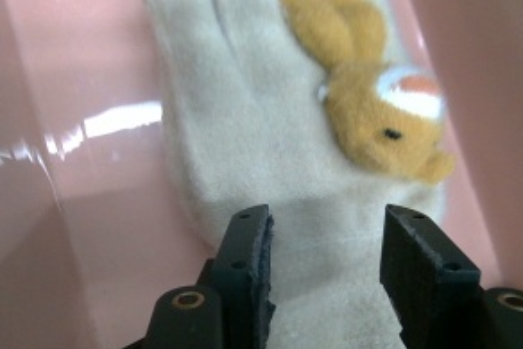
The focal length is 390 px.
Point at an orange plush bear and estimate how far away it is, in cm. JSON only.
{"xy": [378, 95], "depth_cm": 11.4}
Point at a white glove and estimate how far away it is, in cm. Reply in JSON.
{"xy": [253, 149], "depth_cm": 11.8}
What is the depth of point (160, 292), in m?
0.148
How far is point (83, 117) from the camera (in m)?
0.147
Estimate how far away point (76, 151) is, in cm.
14.5
